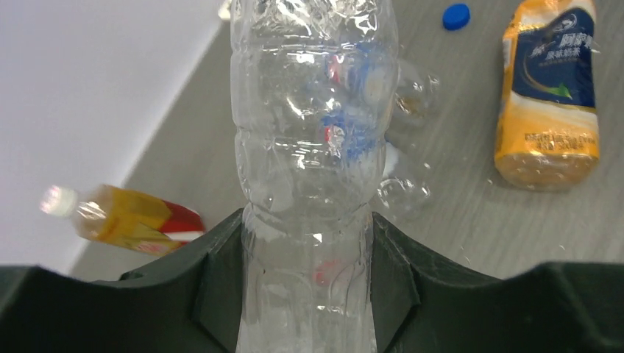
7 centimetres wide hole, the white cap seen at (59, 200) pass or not yes
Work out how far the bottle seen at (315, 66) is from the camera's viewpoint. 10 centimetres
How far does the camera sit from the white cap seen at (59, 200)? 32 centimetres
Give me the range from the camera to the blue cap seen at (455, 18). 37 centimetres
